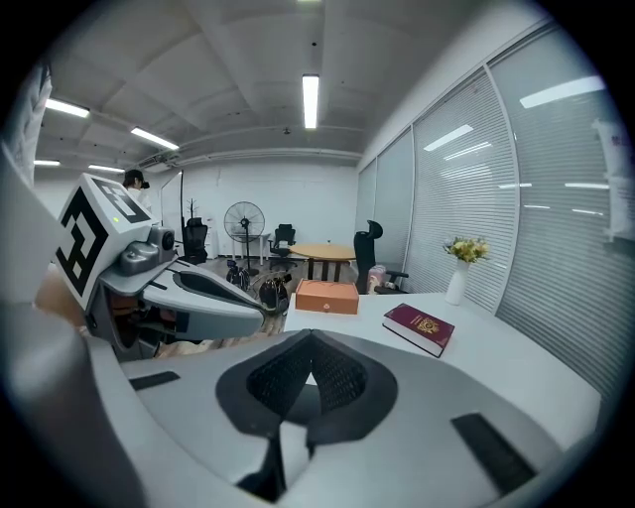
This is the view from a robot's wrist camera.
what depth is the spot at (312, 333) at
10.1 cm
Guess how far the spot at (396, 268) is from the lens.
178.4 cm
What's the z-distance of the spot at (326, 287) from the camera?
62.9 cm
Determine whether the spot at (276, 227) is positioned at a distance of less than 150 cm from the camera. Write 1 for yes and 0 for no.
0
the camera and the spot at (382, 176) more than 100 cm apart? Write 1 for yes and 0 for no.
1
